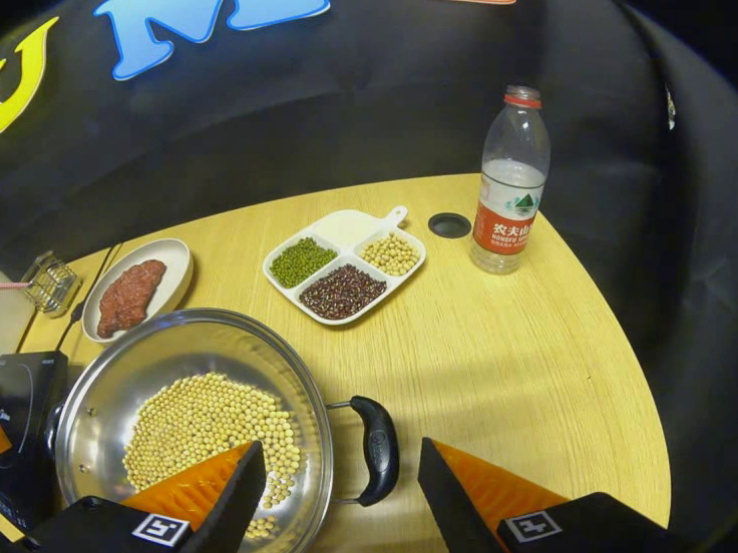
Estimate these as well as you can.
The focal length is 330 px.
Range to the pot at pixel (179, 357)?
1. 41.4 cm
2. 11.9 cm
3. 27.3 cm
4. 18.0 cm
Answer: 3
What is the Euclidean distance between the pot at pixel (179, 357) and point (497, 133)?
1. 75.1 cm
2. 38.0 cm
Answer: 2
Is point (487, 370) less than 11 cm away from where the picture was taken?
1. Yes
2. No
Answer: 2
